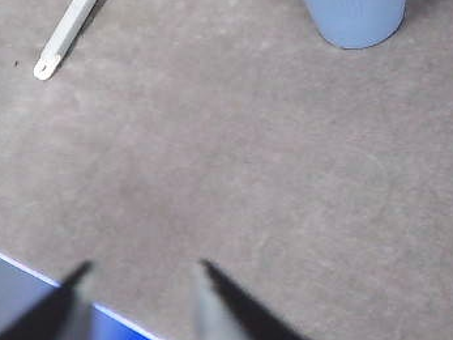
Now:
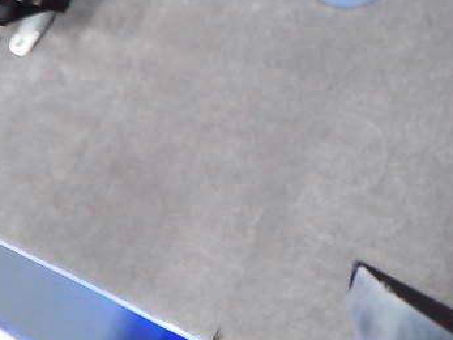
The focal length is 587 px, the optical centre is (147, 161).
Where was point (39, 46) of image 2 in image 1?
[57, 72]
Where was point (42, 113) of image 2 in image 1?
[54, 135]
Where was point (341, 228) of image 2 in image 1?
[342, 255]
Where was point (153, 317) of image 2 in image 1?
[155, 336]
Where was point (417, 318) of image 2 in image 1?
on the gripper
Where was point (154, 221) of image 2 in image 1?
[160, 243]
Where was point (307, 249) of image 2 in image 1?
[309, 274]
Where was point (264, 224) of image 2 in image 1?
[268, 249]
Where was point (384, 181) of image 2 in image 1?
[385, 211]
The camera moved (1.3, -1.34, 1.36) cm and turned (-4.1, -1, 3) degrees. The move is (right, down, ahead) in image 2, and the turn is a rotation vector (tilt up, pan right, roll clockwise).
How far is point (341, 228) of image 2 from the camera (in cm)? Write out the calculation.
Match in image 1: (342, 255)
Lens distortion: small
Without the rotation = (342, 255) rotated by (4.1, 1, -3) degrees = (355, 202)
Disparity in y = 202 - 228 = -26 px
Pixels from centre = 202 - 161 = 41 px
Depth = (focal length · move down - pixels from centre · move ahead) / disparity = (587 · (-1.34) - 41 · 1.36) / (-26) = (-786.58 - 55.76) / (-26) = -842.34 / (-26) = 32.4 cm
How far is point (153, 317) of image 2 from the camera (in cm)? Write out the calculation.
Match in image 1: (155, 336)
Lens distortion: small
Without the rotation = (155, 336) rotated by (4.1, 1, -3) degrees = (173, 290)
Disparity in y = 290 - 317 = -27 px
Pixels from centre = 290 - 161 = 129 px
Depth = (focal length · move down - pixels from centre · move ahead) / disparity = (587 · (-1.34) - 129 · 1.36) / (-27) = (-786.58 - 175.44) / (-27) = -962.02 / (-27) = 35.6 cm
